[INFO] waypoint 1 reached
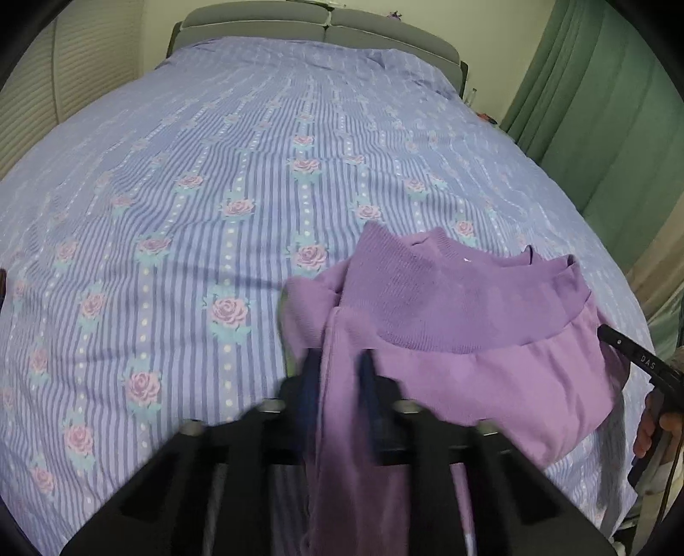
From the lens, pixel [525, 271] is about 0.209 m away.
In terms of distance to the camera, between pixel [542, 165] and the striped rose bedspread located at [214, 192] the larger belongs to pixel [542, 165].
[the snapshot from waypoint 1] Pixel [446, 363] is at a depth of 0.136 m.
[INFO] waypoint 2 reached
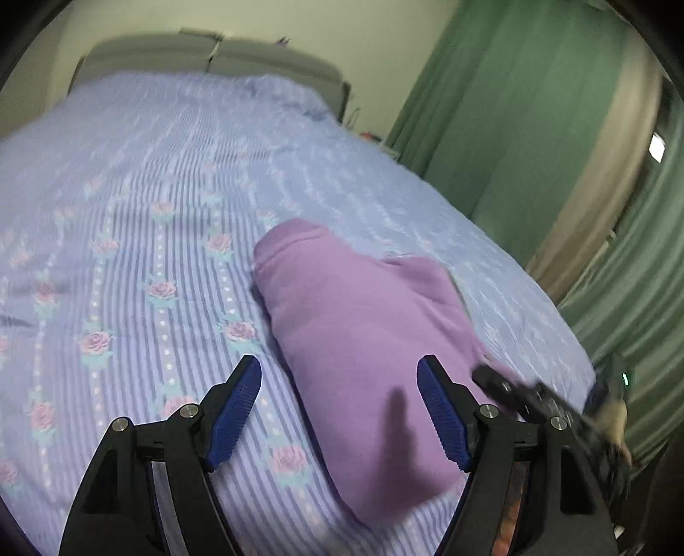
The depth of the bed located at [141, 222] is 0.174 m.
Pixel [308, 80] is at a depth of 1.239 m.
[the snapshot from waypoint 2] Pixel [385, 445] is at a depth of 0.111 m.
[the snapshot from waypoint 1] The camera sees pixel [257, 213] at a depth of 0.175 m.
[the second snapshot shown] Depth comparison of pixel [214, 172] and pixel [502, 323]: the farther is pixel [502, 323].
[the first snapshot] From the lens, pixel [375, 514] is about 0.080 m away.
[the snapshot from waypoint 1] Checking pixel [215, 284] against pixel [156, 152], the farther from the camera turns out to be pixel [156, 152].
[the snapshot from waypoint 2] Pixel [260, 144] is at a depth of 0.420 m.
